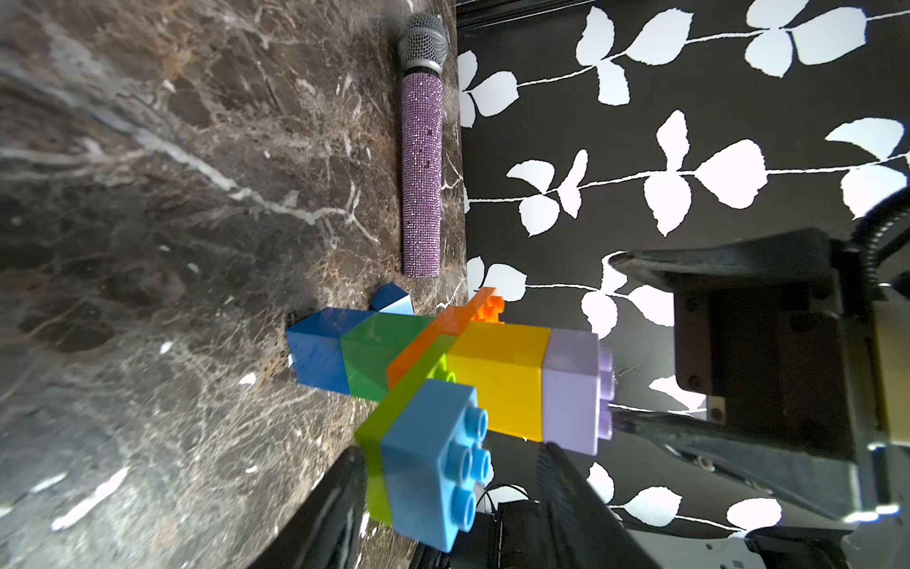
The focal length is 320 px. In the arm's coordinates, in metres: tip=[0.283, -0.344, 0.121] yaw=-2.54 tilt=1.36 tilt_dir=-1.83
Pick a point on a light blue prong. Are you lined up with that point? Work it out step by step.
Light blue prong: at (460, 465)
Spot straight below the gripper: (183, 433)
Offset right in the picture: about -0.008 m, ignoring height (the point only appears right of the landing spot because of the viewpoint)
Offset up in the picture: about 0.001 m
Picture right, in the arm's axes = (cos(yaw), sin(yaw)) = (cos(-2.54), sin(-2.54)) = (-0.824, -0.566)
Picture up, in the arm's axes = (-sin(yaw), cos(yaw)) = (0.566, -0.824)
Move = offset right * picture right + offset up * picture up = -0.008 * (-0.824, -0.566) + 0.001 * (0.566, -0.824) = (0.007, 0.004) m
Goal = tip + move = (0.283, -0.344) + (0.007, 0.004) = (0.290, -0.340) m
Distance to move = sqrt(0.007^2 + 0.004^2) = 0.008 m
Lined up (within 0.02 m)? 0.008 < 0.02, so yes
